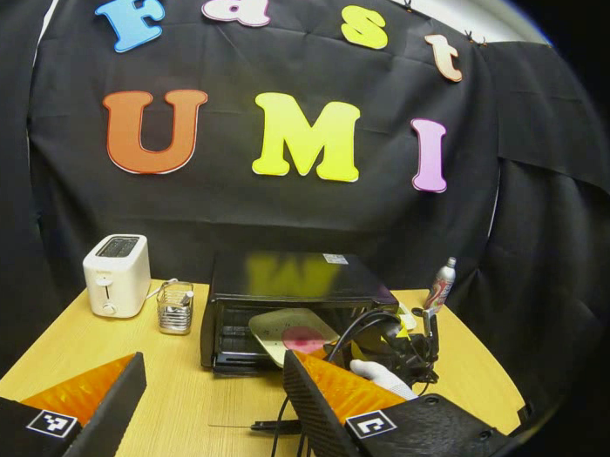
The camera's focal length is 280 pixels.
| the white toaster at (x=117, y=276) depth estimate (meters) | 0.447 |
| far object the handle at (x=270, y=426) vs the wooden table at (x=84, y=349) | wooden table |
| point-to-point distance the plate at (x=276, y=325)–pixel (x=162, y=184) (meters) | 0.528 |
